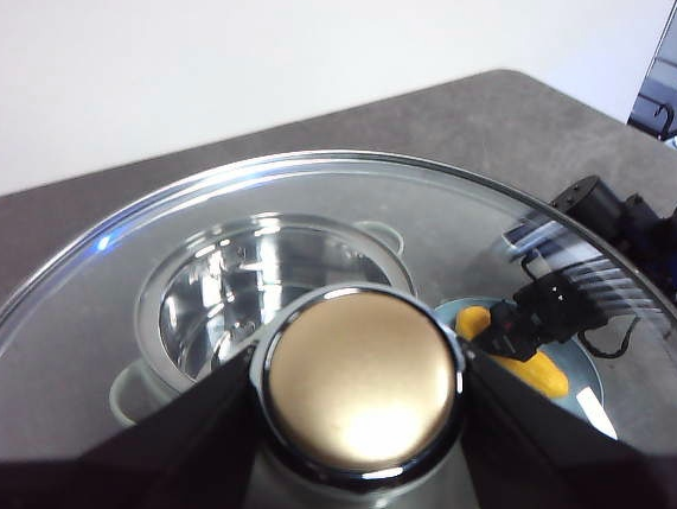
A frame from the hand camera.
Which is at a greater distance from the camera, the spot at [585, 443] or the corn @ [527, 364]? My answer is the corn @ [527, 364].
Between the spot at [580, 476] and the corn @ [527, 364], what's the distance? Answer in m. Round it. The distance is about 0.47 metres.
Checking: how far is the spot at [157, 27] from my camera right now? Answer in m. Round it. The spot at [157, 27] sits about 0.76 metres away.
Is the spot at [669, 131] less than 4 metres away from where the picture was taken? Reply YES or NO. YES.
From where this photo was taken, how far away is the spot at [493, 395]? Answer in m. Round it. 0.10 metres.
